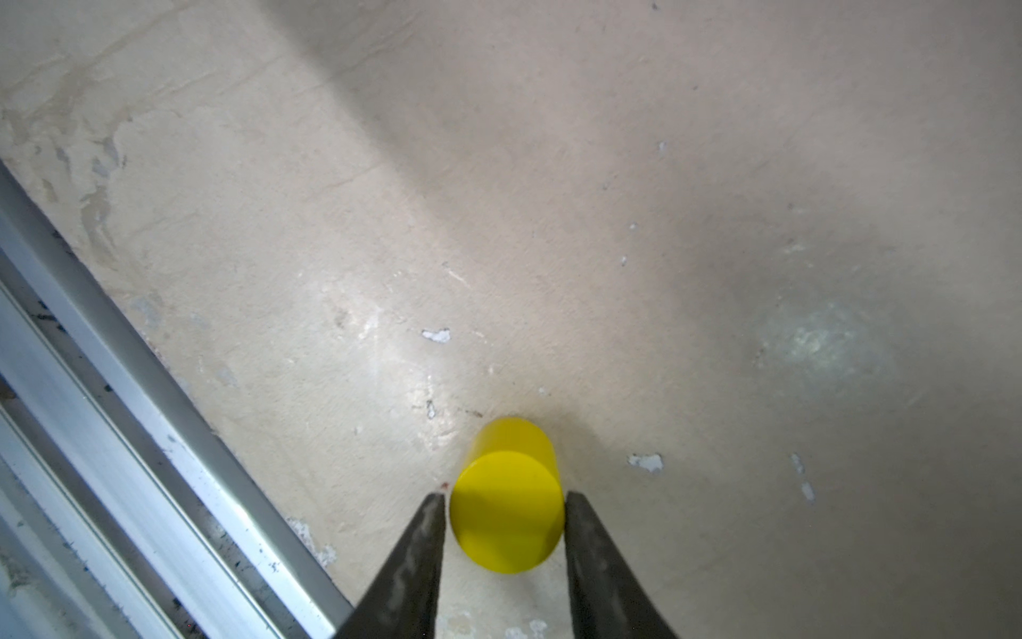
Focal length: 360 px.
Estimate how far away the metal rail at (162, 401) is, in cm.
13.3
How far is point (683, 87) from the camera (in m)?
0.12
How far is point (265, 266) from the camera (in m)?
0.13
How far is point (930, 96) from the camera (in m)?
0.11
